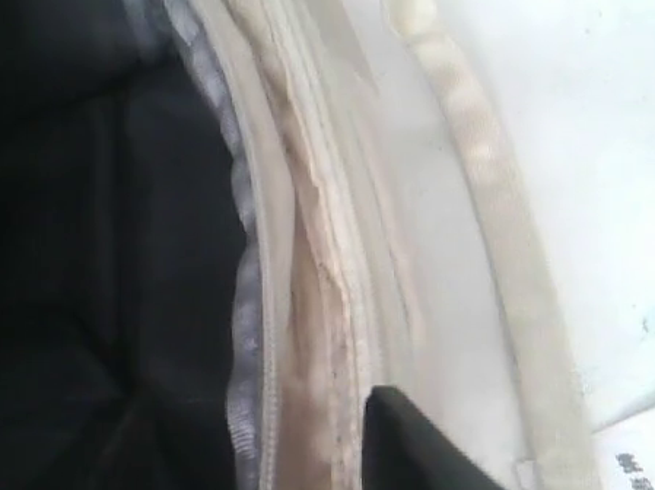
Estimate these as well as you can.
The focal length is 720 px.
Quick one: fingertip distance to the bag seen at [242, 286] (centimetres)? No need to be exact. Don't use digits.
Five centimetres

